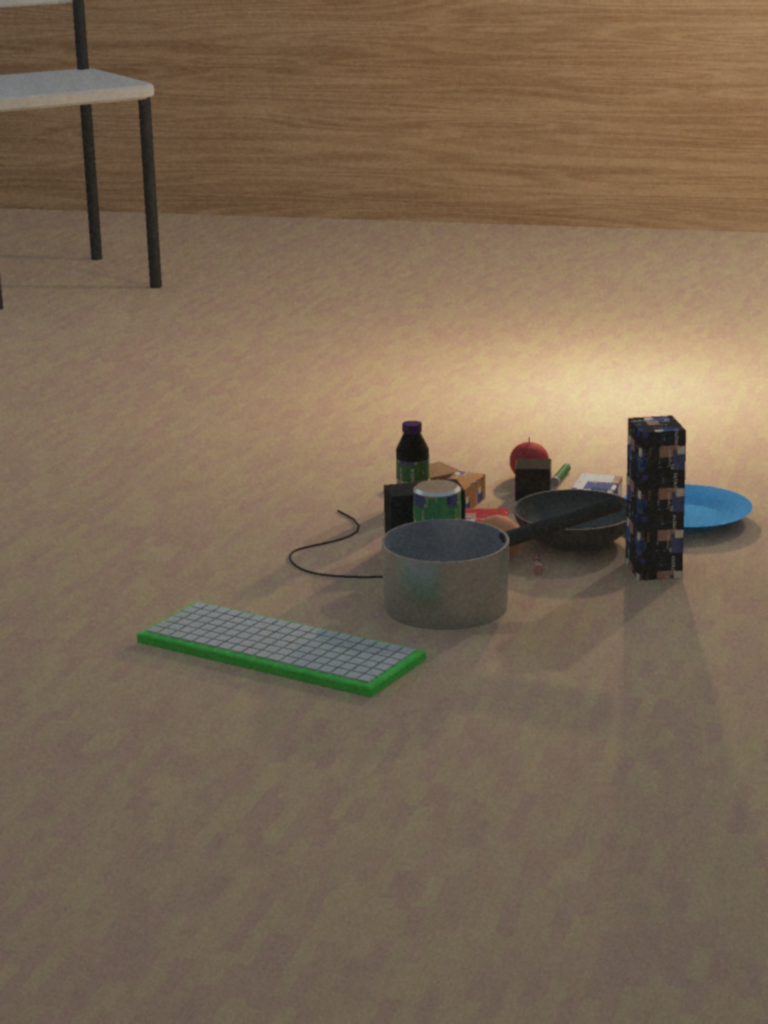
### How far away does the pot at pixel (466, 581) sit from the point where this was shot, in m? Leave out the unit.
2.56

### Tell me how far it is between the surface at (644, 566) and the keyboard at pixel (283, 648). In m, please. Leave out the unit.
0.55

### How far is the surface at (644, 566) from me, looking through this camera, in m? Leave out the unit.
2.72

